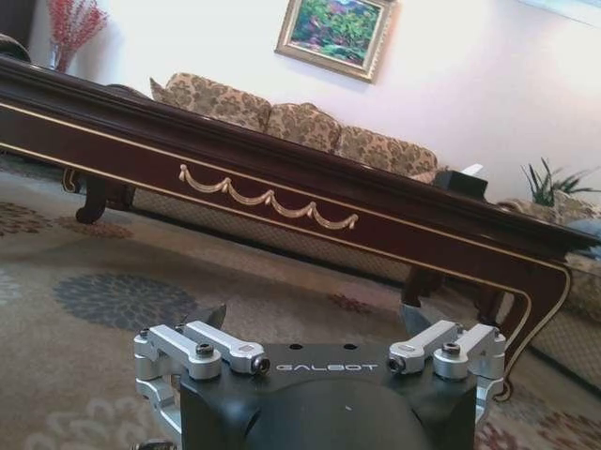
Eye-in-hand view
(1) Camera-to-table at (283, 179) range? (Unit: m) Return JSON.
Solution: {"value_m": 0.90}
(2) Q: distance between the table at (283, 179) and the surface at (471, 38)? (Unit: m) Return JSON.
Solution: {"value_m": 2.81}
(3) how far between the surface at (373, 103) and the surface at (147, 103)
(Unit: m) Return JSON.
Solution: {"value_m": 2.41}
(4) What's the range from the camera to the surface at (523, 283)? (Unit: m) Return JSON.
Solution: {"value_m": 0.97}
(5) Please compare the surface at (471, 38) and the surface at (36, 261) and say which is nearer to the camera. Return JSON.
Solution: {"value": "surface at (36, 261)"}
(6) distance from camera to the surface at (470, 19)? (Unit: m) Return JSON.
Solution: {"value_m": 2.87}
